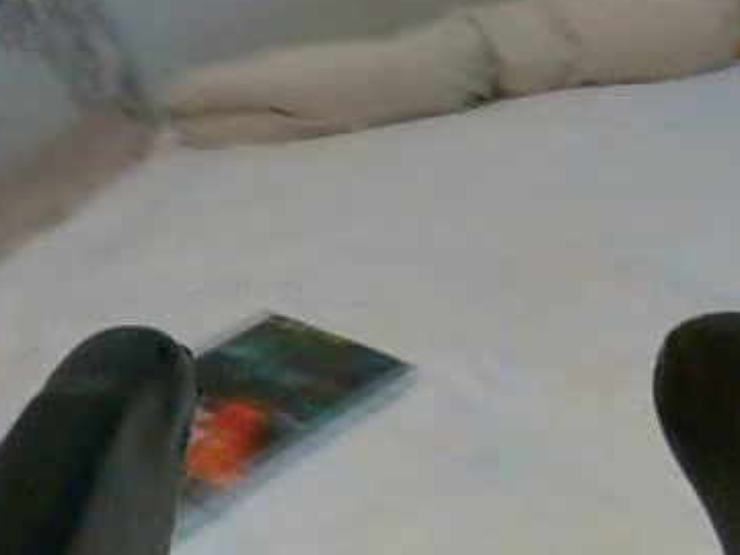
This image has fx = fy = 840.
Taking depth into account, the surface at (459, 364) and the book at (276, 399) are 12 centimeters apart.
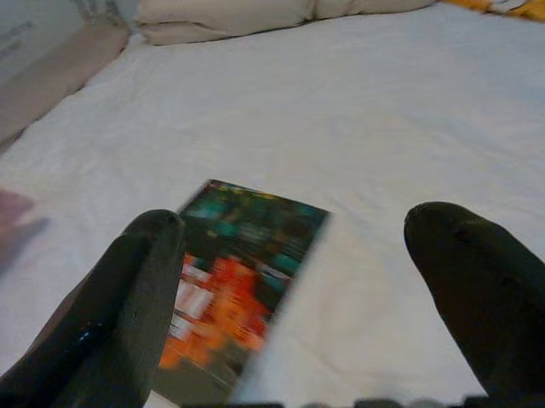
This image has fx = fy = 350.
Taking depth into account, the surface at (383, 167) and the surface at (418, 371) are 24 centimeters apart.
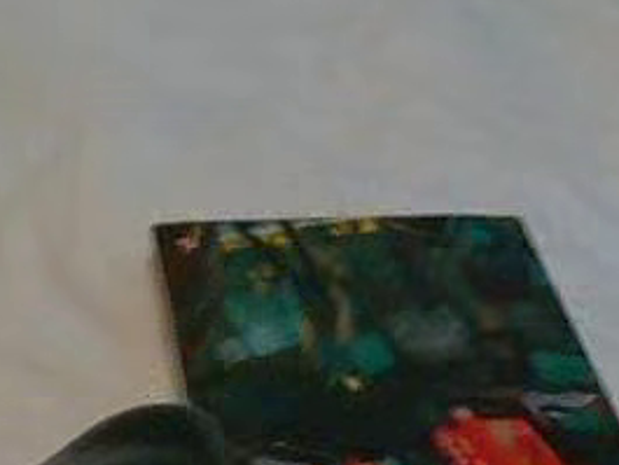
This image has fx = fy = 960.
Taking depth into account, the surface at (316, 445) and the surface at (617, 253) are 17 centimeters apart.
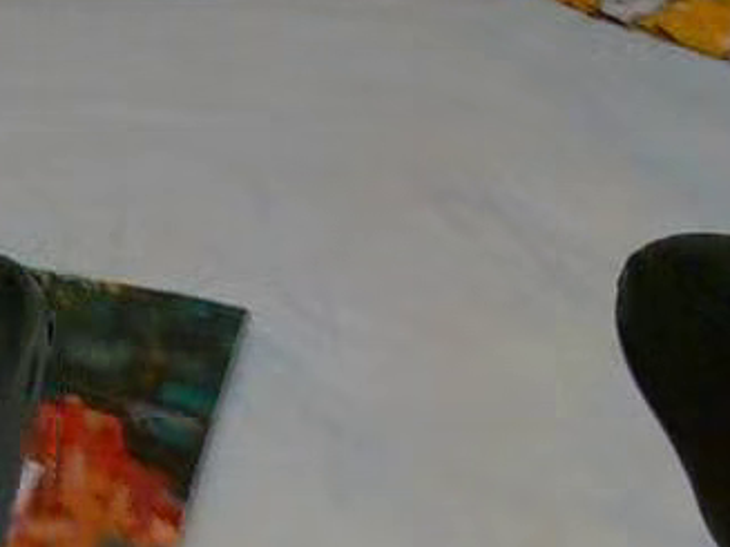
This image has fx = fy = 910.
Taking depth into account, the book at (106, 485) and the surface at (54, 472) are 2 centimeters apart.
